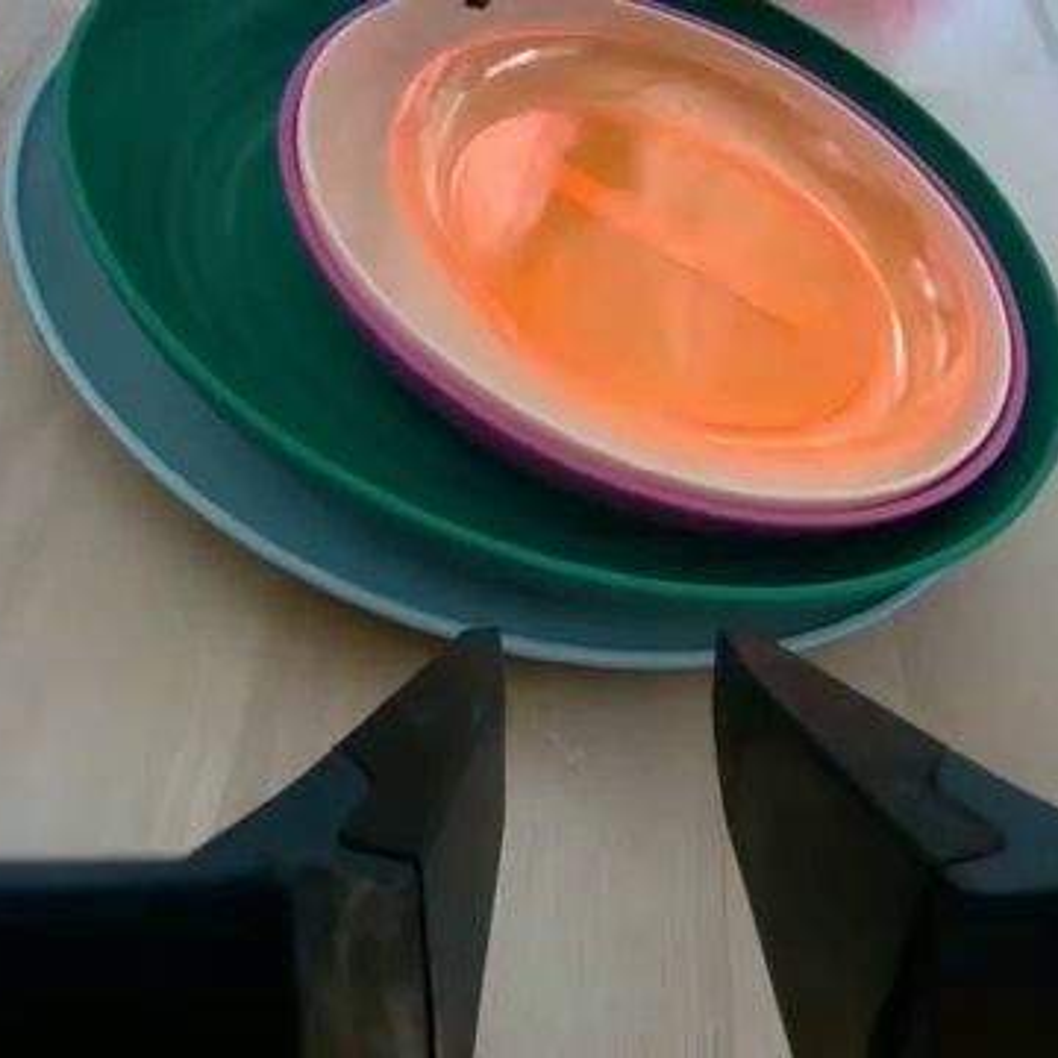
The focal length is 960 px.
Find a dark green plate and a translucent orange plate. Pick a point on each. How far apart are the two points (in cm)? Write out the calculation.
Dark green plate: at (180, 63), depth: about 22.7 cm
Translucent orange plate: at (671, 274), depth: about 23.5 cm
Offset in the image plane: about 12.8 cm
Depth offset = 23.5 - 22.7 = 0.8 cm
Total distance = sqrt(offset in the image plane^2 + depth offset^2) = sqrt(12.8^2 + 0.8^2) = 12.8 cm
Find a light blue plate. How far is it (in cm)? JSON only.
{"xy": [292, 524], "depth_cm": 17.1}
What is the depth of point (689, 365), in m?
0.22
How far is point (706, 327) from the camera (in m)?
0.23
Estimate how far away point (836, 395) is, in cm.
21.9
